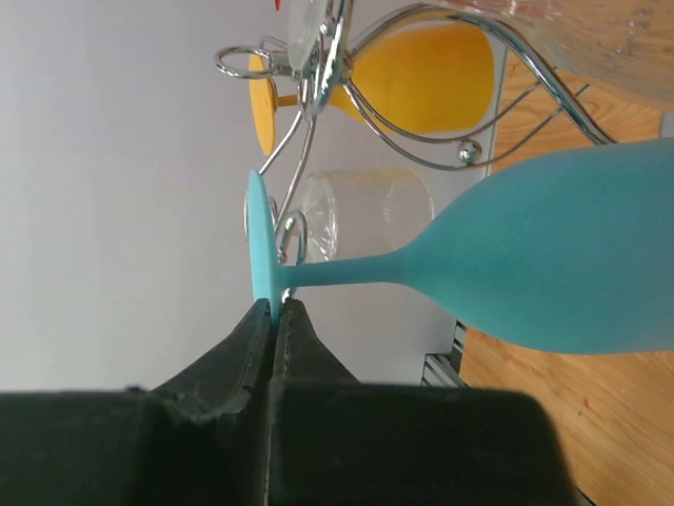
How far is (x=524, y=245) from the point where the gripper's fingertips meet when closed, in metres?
0.08

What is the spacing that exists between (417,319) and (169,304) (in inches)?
15.69

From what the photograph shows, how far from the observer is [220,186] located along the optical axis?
619mm

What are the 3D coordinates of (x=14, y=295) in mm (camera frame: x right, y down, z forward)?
(-445, 59, 579)

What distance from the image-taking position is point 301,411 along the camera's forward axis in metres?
0.03

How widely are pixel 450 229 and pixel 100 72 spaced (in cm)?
55.5

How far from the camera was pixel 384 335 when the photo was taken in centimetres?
75.6

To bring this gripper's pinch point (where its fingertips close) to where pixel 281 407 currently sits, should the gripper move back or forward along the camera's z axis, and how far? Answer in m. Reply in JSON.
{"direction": "back", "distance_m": 0.115}

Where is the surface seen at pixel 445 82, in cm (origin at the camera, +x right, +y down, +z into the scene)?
(7.5, -11.9, 32.3)

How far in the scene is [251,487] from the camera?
0.07m

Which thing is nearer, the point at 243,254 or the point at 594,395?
the point at 594,395

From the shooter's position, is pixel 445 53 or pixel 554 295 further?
pixel 445 53

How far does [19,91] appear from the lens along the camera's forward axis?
52.3 cm

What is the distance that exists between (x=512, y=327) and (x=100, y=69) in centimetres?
58.5

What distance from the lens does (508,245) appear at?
152 millimetres

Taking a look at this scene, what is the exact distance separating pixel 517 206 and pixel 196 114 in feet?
1.72

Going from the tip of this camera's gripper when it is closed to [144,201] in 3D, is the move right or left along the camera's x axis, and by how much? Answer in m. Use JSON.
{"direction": "left", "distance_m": 0.243}

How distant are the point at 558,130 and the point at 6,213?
2.232ft

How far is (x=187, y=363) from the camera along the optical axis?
67.2 centimetres

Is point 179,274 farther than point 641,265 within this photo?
Yes

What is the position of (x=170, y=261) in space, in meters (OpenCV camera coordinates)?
(-0.239, 0.013, 0.627)

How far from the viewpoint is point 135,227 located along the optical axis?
0.60 m

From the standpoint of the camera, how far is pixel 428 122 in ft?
1.12

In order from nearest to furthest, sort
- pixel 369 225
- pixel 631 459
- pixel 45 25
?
pixel 369 225
pixel 631 459
pixel 45 25

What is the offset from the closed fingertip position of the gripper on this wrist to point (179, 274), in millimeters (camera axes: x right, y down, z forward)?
(-207, 14, 487)

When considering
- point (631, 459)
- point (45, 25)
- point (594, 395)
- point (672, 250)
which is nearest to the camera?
point (672, 250)

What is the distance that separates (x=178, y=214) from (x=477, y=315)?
53.0 centimetres
